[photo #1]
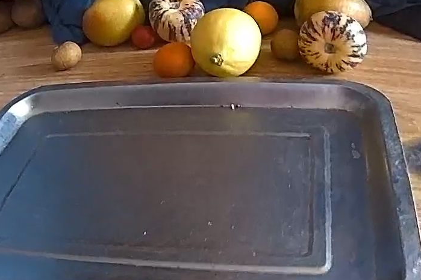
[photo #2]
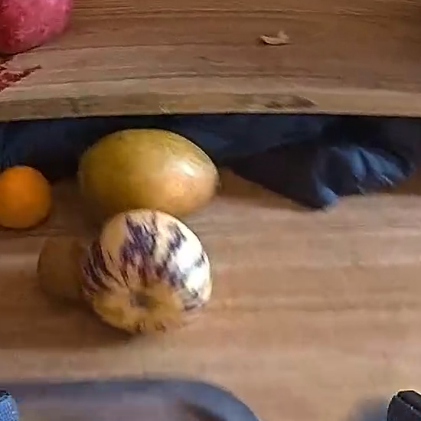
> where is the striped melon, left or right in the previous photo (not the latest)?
Right
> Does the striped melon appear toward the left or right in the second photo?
Left
